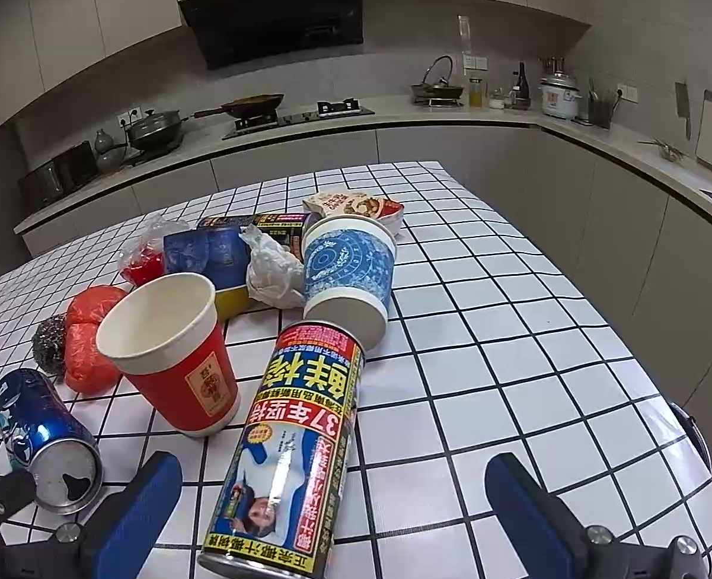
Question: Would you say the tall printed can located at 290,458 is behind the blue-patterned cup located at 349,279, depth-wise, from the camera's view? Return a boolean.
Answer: false

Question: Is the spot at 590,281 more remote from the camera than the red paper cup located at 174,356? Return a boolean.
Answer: true

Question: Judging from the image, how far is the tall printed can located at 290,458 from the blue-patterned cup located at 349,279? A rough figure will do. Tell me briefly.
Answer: Approximately 12 centimetres.

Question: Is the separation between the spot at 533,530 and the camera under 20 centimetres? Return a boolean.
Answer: true

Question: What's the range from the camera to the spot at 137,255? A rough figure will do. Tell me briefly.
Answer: That's 33 centimetres.

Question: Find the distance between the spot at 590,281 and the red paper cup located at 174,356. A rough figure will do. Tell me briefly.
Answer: I'd say 179 centimetres.

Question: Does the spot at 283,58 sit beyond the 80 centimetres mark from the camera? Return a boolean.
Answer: true

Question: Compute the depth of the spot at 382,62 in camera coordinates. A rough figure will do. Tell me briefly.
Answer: 188 centimetres or so.

